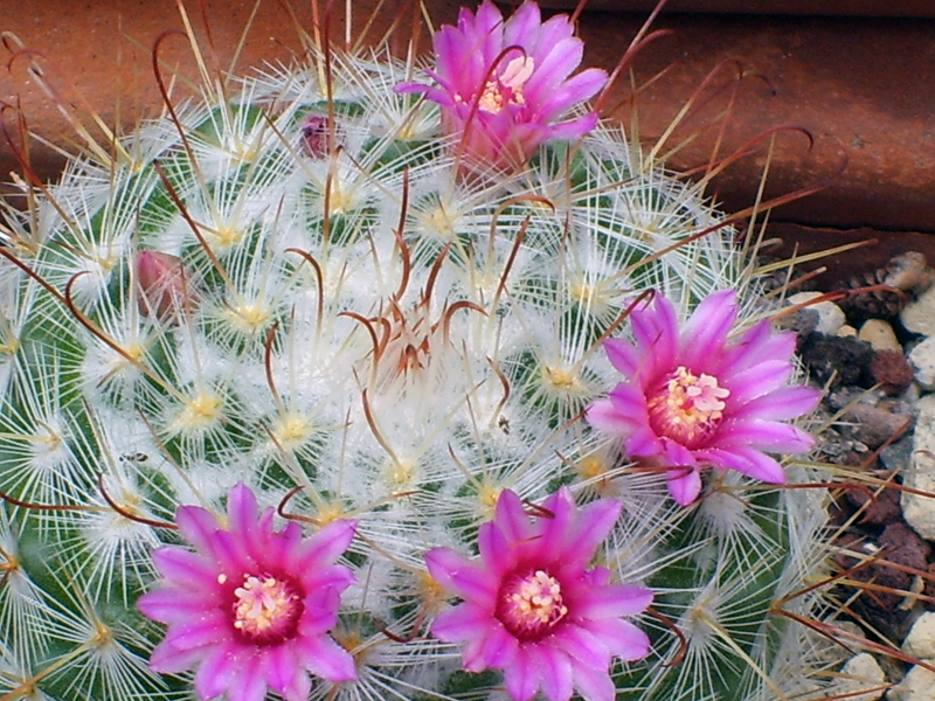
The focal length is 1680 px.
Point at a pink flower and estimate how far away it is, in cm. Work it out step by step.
Position in the image: (704, 395)
Edge pixels: (610, 360), (811, 437)
Span in pixels = sqrt((811 - 610)^2 + (437 - 360)^2) = 215 px
Real span ≈ 1.8 cm
Distance = focal length * real span / span in pixels = 1680 * 1.8 / 215 = 14.1 cm
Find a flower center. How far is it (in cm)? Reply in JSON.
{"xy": [687, 407], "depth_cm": 14.1}
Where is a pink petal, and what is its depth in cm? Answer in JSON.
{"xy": [763, 436], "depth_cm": 14.0}
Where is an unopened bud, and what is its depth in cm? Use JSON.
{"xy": [163, 285], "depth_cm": 14.9}
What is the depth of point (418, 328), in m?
0.145
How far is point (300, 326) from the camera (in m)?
0.147
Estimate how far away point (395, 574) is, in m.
0.138
